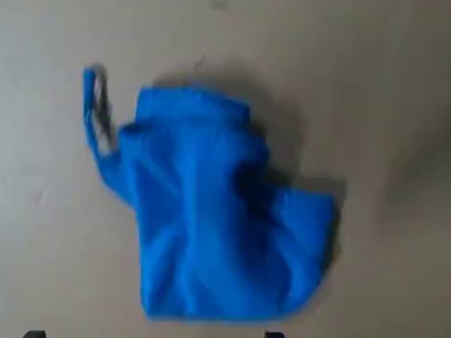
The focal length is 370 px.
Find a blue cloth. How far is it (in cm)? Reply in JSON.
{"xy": [232, 243], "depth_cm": 18.5}
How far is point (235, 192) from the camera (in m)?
0.174
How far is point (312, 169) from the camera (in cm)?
20.3
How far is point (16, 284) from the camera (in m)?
0.249
